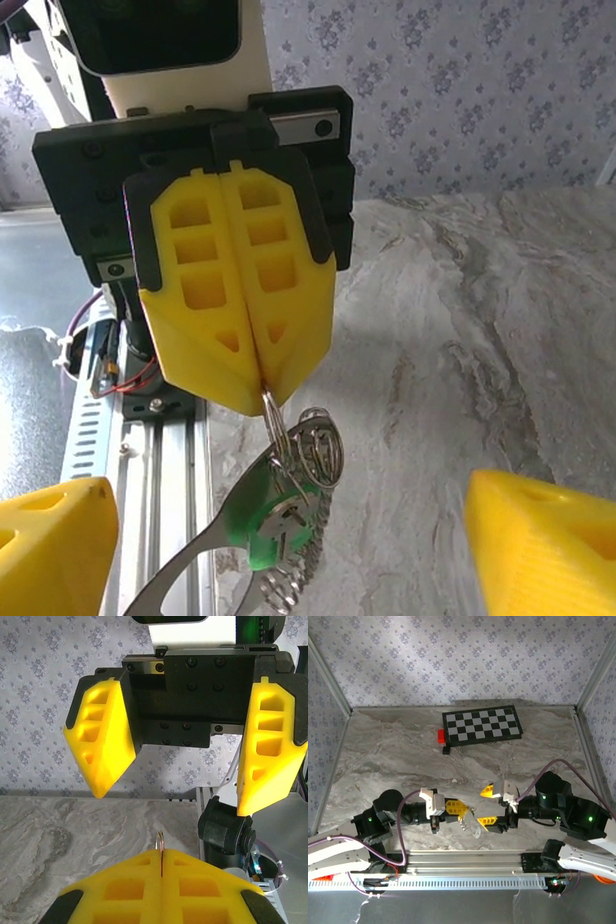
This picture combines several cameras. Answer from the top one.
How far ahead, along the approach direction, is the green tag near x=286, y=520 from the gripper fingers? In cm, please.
2.1 cm
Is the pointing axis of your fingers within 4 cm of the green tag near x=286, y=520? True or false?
True
